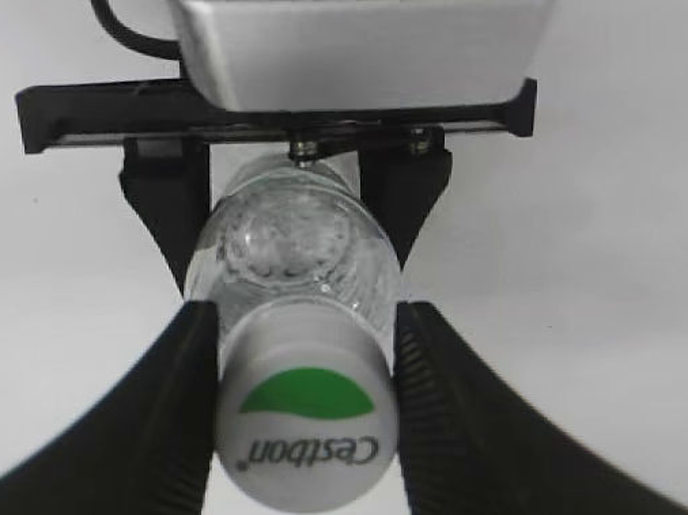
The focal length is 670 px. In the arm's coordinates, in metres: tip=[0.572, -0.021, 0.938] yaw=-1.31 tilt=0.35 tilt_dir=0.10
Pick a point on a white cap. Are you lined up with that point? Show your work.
White cap: at (307, 436)
Spot straight below the gripper: (309, 353)
Error right in the picture ≈ -0.002 m
Error up in the picture ≈ -0.008 m
Picture right, in the arm's axes = (cos(yaw), sin(yaw)) = (cos(-1.31), sin(-1.31)) = (0.258, -0.966)
Picture up, in the arm's axes = (-sin(yaw), cos(yaw)) = (0.966, 0.258)
Move = error right * picture right + error up * picture up = -0.002 * (0.258, -0.966) + (-0.008) * (0.966, 0.258) = (-0.008, 0.000) m
Goal = tip + move = (0.572, -0.021) + (-0.008, 0.000) = (0.564, -0.021) m
Length of the move = sqrt((-0.008)^2 + 0.000^2) = 0.008 m
Lined up (within 0.02 m)? 0.008 < 0.02, so yes
